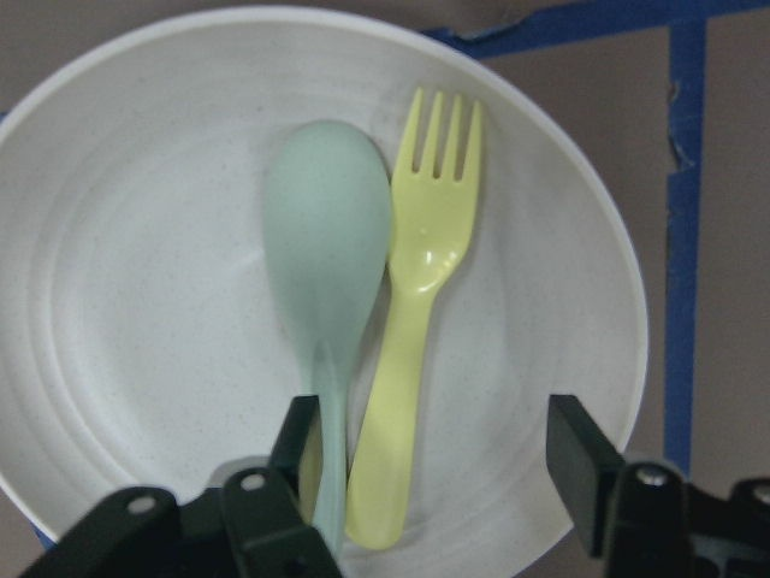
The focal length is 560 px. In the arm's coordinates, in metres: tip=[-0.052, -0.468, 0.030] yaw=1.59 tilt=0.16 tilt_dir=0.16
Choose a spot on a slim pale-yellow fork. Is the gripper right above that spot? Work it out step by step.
Slim pale-yellow fork: at (434, 199)
Spot straight below the gripper: (428, 365)
Gap right in the picture ≈ 0.001 m
Gap up in the picture ≈ 0.059 m
Picture right, in the arm's axes = (cos(yaw), sin(yaw)) = (cos(1.59), sin(1.59)) = (-0.019, 1.000)
Picture up, in the arm's axes = (-sin(yaw), cos(yaw)) = (-1.000, -0.019)
Move = gap right * picture right + gap up * picture up = 0.001 * (-0.019, 1.000) + 0.059 * (-1.000, -0.019) = (-0.059, 0.000) m
Target = tip + move = (-0.052, -0.468) + (-0.059, 0.000) = (-0.111, -0.468) m
Length of the move = sqrt((-0.059)^2 + 0.000^2) = 0.059 m
Lined up (within 0.02 m)? 0.059 >= 0.02, so no
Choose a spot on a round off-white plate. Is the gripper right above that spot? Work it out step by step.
Round off-white plate: at (148, 367)
Spot straight below the gripper: (428, 365)
Gap right in the picture ≈ -0.092 m
Gap up in the picture ≈ 0.004 m
Picture right, in the arm's axes = (cos(yaw), sin(yaw)) = (cos(1.59), sin(1.59)) = (-0.019, 1.000)
Picture up, in the arm's axes = (-sin(yaw), cos(yaw)) = (-1.000, -0.019)
Move = gap right * picture right + gap up * picture up = -0.092 * (-0.019, 1.000) + 0.004 * (-1.000, -0.019) = (-0.002, -0.092) m
Target = tip + move = (-0.052, -0.468) + (-0.002, -0.092) = (-0.054, -0.560) m
Length of the move = sqrt((-0.002)^2 + (-0.092)^2) = 0.092 m
Lined up (within 0.02 m)? 0.092 >= 0.02, so no
